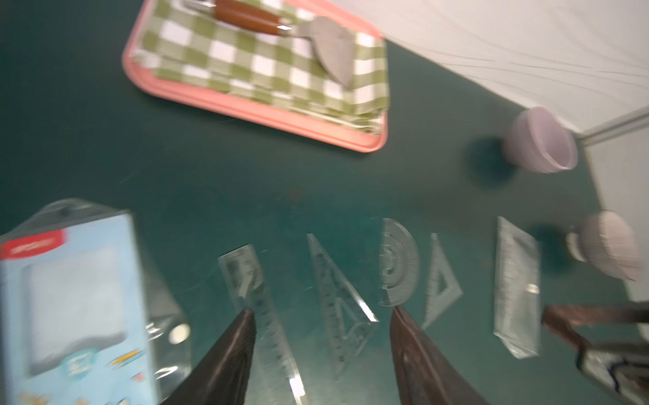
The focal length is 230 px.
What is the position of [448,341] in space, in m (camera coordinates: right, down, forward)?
(0.161, 0.172, 0.286)

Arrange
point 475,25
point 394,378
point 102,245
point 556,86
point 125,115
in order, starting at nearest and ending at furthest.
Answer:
point 102,245
point 125,115
point 394,378
point 475,25
point 556,86

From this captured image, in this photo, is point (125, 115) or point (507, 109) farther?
point (507, 109)

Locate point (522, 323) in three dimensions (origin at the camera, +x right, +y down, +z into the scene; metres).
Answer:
(0.302, 0.178, 0.338)

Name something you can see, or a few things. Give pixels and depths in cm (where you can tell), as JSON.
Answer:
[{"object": "blue rabbit card", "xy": [73, 301], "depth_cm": 17.5}, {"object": "clear straight ruler", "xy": [259, 308]}]

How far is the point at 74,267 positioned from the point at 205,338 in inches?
4.57

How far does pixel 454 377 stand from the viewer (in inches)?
2.46

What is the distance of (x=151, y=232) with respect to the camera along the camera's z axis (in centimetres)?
20.7

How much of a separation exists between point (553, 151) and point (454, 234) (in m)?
0.268

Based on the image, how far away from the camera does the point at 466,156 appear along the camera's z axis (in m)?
0.395

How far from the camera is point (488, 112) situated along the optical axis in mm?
458

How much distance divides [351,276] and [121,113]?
0.939 ft

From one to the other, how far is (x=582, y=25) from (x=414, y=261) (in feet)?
1.520

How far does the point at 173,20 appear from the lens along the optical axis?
25.3cm

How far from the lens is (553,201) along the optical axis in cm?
45.6

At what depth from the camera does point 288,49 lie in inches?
12.01

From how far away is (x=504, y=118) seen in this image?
472mm

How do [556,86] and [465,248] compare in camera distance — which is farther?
[556,86]
